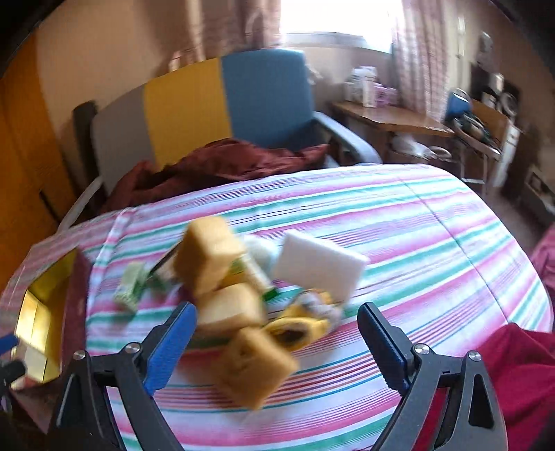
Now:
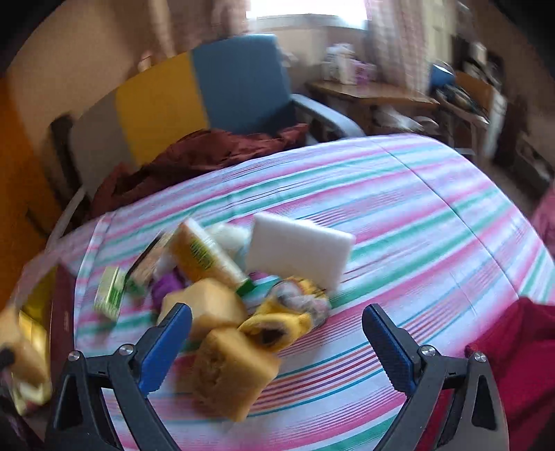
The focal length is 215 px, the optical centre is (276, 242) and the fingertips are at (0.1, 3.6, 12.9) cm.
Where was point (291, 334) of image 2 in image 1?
[310, 337]
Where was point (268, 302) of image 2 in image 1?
[294, 308]
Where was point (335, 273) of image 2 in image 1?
[348, 289]
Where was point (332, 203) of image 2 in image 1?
[349, 225]
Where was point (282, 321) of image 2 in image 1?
[304, 324]
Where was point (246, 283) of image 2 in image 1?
[271, 290]
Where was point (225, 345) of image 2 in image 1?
[253, 342]
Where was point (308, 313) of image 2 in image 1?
[326, 320]
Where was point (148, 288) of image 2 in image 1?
[174, 286]
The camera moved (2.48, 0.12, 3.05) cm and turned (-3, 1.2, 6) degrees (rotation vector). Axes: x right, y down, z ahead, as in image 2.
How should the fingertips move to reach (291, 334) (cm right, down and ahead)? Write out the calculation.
In image 1: (310, 337)
Lens distortion: too large to triangulate
Estimated depth ≈ 14.9 cm
Right of the camera ≈ 1.1 cm
Down from the camera ≈ 6.9 cm
Offset = (right, down, depth) − fingertips = (1.1, 6.9, 14.9) − (0.1, 3.6, 12.9) = (1.0, 3.3, 2.0) cm
Between the fingers? no
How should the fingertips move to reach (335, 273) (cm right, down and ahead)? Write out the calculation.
In image 1: (348, 289)
Lens distortion: too large to triangulate
Estimated depth ≈ 19.7 cm
Right of the camera ≈ 5.6 cm
Down from the camera ≈ 2.9 cm
Offset = (right, down, depth) − fingertips = (5.6, 2.9, 19.7) − (0.1, 3.6, 12.9) = (5.5, -0.7, 6.8) cm
Between the fingers? no
